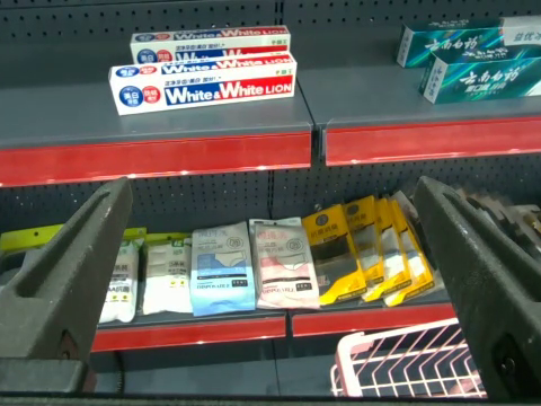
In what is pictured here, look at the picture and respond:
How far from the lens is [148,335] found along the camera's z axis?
2.229 feet

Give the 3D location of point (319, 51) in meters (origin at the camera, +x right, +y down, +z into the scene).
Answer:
(0.071, -0.227, 0.560)

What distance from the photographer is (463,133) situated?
0.424 m

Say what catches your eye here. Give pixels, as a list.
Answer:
- pink wire cart [413, 363]

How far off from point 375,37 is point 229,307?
0.524m

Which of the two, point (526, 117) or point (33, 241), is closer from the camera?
point (526, 117)

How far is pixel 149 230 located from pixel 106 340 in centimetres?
25.6

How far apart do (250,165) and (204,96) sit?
0.100 m

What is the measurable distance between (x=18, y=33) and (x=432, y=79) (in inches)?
23.94

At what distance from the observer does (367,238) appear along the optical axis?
2.616ft

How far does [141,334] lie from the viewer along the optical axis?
676 mm

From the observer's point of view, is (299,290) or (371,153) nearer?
(371,153)

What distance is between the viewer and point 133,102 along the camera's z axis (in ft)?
1.310

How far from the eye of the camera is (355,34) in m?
0.619

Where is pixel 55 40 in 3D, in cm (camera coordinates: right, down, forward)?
(-34.8, -26.4, 57.0)

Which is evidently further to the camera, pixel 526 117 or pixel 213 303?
pixel 213 303

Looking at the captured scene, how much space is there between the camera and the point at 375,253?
76.0 centimetres

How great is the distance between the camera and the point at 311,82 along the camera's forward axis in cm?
47.4
